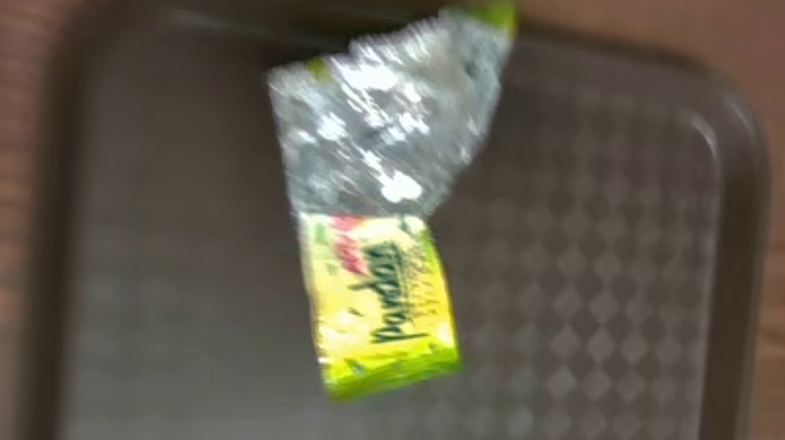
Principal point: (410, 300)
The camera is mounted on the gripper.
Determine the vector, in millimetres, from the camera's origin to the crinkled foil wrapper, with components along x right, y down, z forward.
(-11, -73, 238)
